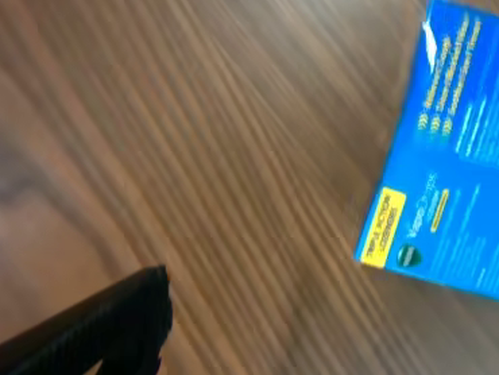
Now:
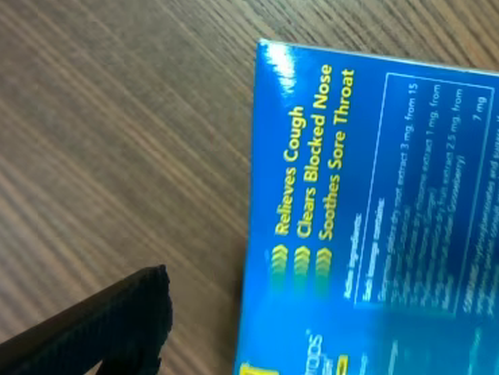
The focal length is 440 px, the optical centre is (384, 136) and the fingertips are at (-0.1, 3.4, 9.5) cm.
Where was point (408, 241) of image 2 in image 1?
[496, 123]
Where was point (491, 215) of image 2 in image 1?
out of view
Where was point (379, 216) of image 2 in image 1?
[483, 105]
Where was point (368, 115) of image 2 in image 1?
[486, 47]
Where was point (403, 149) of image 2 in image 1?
out of view
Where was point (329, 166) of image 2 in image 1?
[460, 72]
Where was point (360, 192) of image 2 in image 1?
[475, 89]
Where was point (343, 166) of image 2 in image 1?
[468, 73]
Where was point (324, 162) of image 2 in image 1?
[458, 69]
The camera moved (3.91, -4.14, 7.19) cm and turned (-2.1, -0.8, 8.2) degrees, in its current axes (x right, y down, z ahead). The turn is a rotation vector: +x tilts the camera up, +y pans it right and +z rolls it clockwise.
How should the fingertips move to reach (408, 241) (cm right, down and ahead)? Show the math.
Same point in image 1: (496, 123)
Lens distortion: small
With the camera's turn undone = (496, 123) rotated by (2.1, 0.8, -8.2) degrees = (499, 90)
Shift in y = 90 − 241 = -151 px
Pixels from centre = 90 − 136 = -46 px
Depth = (focal length × move down − pixels from centre × move ahead) ÷ shift = (440 × (-4.14) − (-46) × 7.19) ÷ (-151) = (-1821.6 − (-330.74)) ÷ (-151) = -1490.86 ÷ (-151) = 9.9 cm
Right of the camera = (x − centre x) × depth ÷ focal length = (408 − 384) × 9.9 ÷ 440 = 0.5 cm
Down from the camera = (y − centre y) × depth ÷ focal length = (241 − 136) × 9.9 ÷ 440 = 2.4 cm
From the fingertips = (right, down, depth) − fingertips = (0.5, 2.4, 9.9) − (-0.1, 3.4, 9.5) = (0.6, -1.0, 0.4) cm
Between the fingers? maybe
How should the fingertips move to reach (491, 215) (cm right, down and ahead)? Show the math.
Same point in image 1: out of view, so can't triangulate
Estimated depth ≈ 9.8 cm
Right of the camera = (x − centre x) × depth ÷ focal length = (491 − 384) × 9.8 ÷ 440 = 2.4 cm
Down from the camera = (y − centre y) × depth ÷ focal length = (215 − 136) × 9.8 ÷ 440 = 1.8 cm
From the fingertips = (right, down, depth) − fingertips = (2.4, 1.8, 9.8) − (-0.1, 3.4, 9.5) = (2.5, -1.6, 0.3) cm
Between the fingers? maybe
